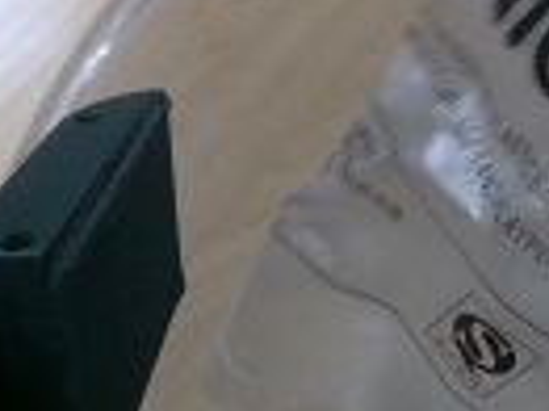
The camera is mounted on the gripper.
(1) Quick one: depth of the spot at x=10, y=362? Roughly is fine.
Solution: 0.08 metres
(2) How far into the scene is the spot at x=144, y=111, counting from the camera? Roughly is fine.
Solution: 0.10 metres
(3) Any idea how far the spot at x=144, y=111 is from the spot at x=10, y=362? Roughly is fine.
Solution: 0.03 metres
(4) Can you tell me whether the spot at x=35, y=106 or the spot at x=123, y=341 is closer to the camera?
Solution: the spot at x=123, y=341
